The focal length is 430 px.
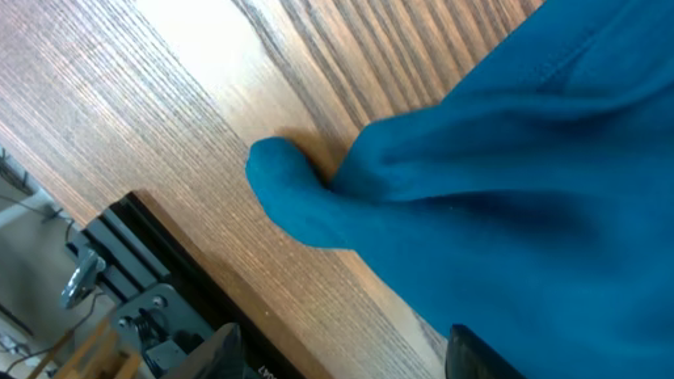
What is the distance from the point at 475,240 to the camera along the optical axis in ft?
0.614

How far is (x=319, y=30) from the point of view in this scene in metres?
0.179

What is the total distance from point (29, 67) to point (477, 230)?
24.4cm

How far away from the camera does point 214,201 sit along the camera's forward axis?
0.771ft

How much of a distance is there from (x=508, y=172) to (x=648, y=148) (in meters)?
0.052

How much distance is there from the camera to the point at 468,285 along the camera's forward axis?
20.2 centimetres

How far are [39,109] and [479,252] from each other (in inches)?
9.70

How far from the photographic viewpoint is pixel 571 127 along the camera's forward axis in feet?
0.541

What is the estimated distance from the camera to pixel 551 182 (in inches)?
6.64

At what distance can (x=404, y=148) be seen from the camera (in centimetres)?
18.3

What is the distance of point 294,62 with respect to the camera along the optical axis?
18.8 centimetres

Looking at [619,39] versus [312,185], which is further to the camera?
[312,185]

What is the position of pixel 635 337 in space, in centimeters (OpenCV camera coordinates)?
(13.9, 6.9, 19.2)

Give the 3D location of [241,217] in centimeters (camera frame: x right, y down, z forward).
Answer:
(-5.2, 1.5, 23.5)

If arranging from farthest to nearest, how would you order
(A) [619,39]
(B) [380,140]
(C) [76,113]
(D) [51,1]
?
(C) [76,113] → (D) [51,1] → (B) [380,140] → (A) [619,39]

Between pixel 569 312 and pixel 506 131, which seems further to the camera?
pixel 569 312

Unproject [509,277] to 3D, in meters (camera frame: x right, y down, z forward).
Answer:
(0.080, 0.041, 0.194)

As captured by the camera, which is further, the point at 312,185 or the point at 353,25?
the point at 312,185

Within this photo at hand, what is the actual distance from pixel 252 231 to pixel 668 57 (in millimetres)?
200

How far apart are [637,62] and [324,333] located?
8.17 inches

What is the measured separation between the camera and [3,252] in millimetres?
1583

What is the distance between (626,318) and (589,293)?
0.86 inches

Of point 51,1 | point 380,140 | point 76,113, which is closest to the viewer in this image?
point 380,140
